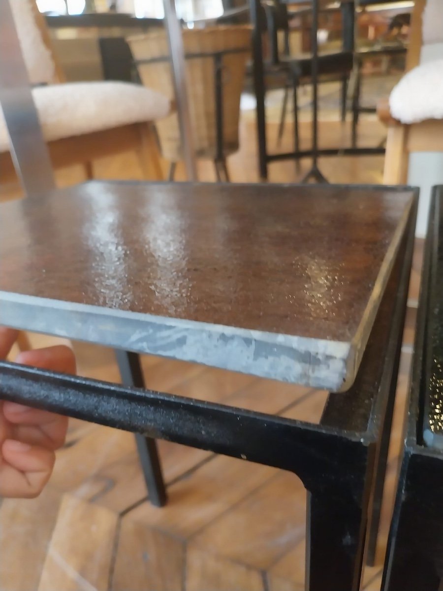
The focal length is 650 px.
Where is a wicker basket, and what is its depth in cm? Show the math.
Position in the image: (198, 84)
Edges: (191, 29), (206, 156)
Size in pixels = sqrt((206 - 191)**2 + (156 - 29)**2) = 128 px
Actual size ~ 38.0 cm
Distance from the camera = focal length * actual size / size in pixels = 650 * 38.0 / 128 = 193.0 cm
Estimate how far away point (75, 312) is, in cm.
62.0
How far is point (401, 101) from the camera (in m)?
0.974
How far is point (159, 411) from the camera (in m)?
0.593
